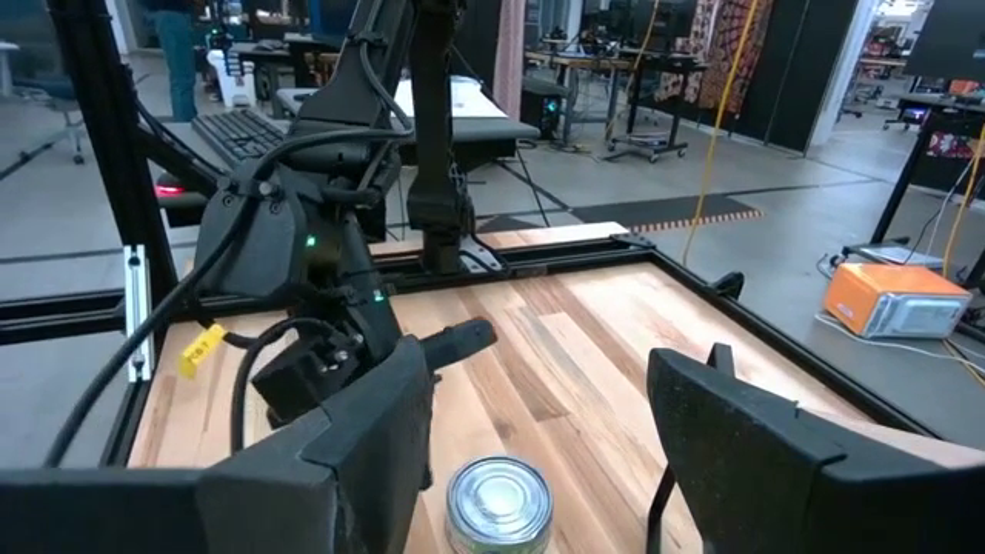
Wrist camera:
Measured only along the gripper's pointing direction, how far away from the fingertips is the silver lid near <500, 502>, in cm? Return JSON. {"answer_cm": 20.3}
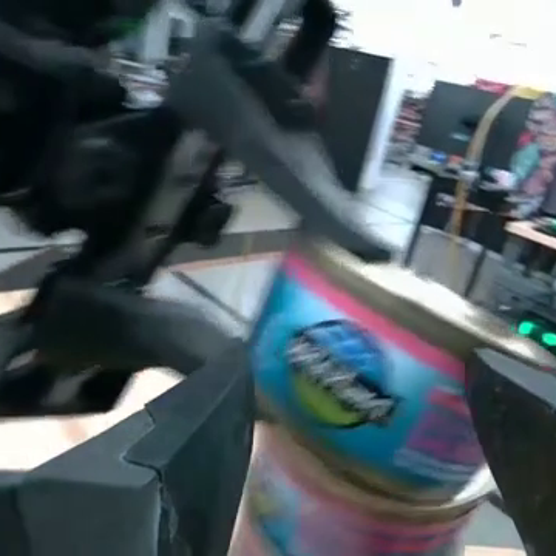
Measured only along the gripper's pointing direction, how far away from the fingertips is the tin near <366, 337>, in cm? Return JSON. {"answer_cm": 0.7}
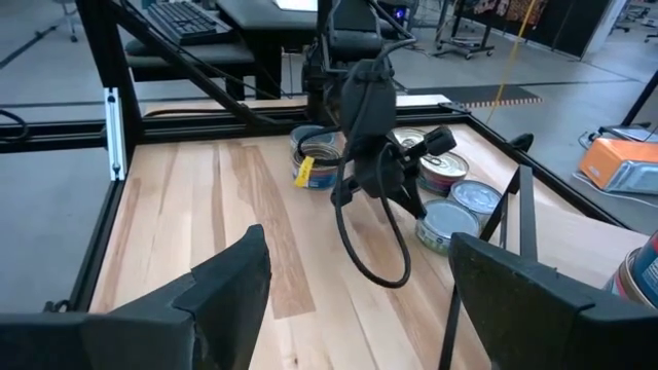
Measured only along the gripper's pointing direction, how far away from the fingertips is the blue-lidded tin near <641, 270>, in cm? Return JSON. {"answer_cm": 6.8}
